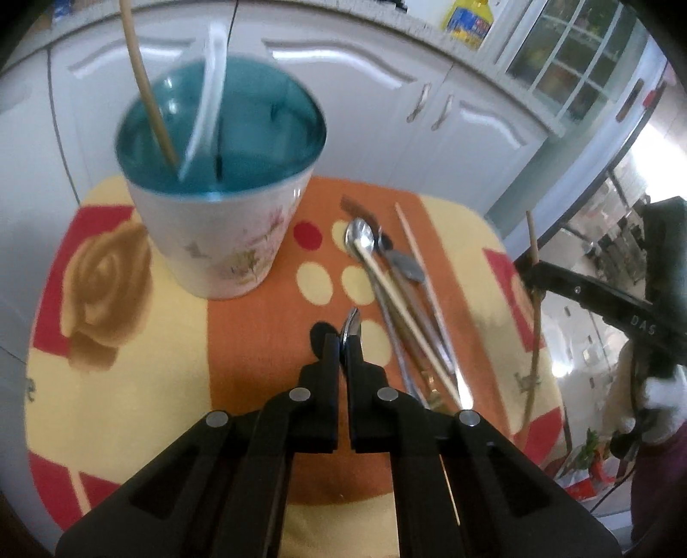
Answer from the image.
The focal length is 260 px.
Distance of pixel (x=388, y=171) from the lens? Its depth is about 0.642 meters.
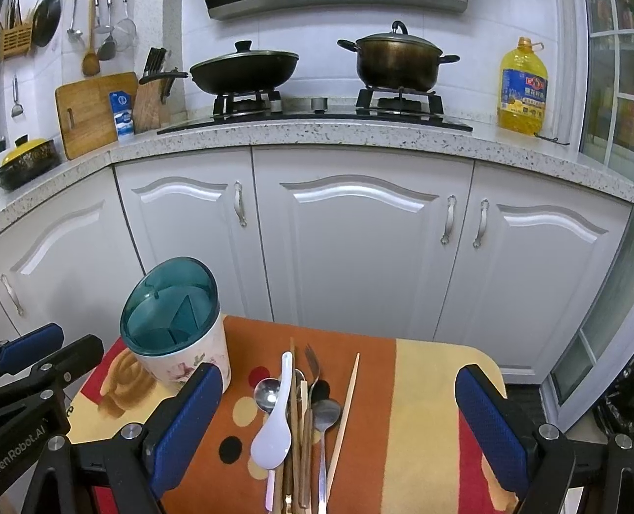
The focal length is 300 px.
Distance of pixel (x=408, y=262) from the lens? Its depth is about 0.651 meters.
